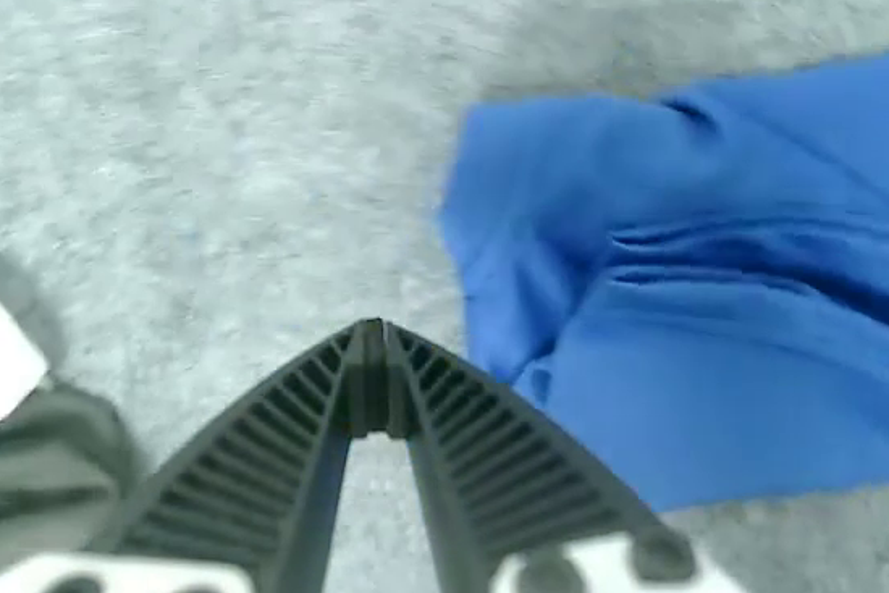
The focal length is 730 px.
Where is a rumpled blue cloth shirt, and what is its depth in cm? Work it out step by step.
Position in the image: (721, 298)
Edges: (688, 86), (743, 496)
Size in pixels = √((743 - 688)² + (496 - 86)²) = 414 px
Physical size ≈ 12.1 cm
Distance = focal length · physical size / size in pixels = 730 · 12.1 / 414 = 21.3 cm
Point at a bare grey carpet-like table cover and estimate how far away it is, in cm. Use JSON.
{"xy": [206, 71], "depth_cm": 24.7}
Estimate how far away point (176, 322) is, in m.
0.240
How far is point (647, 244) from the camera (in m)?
0.214
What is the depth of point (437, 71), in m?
0.241
